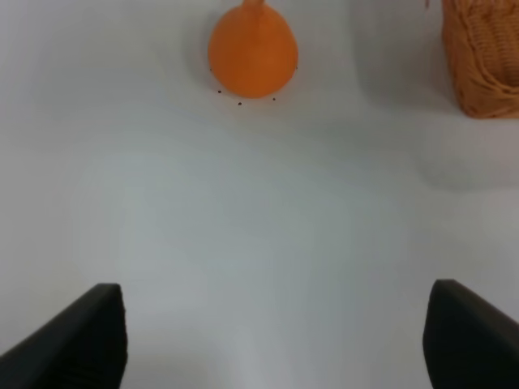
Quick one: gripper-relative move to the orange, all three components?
1.0 cm left, 3.1 cm up, 33.6 cm forward
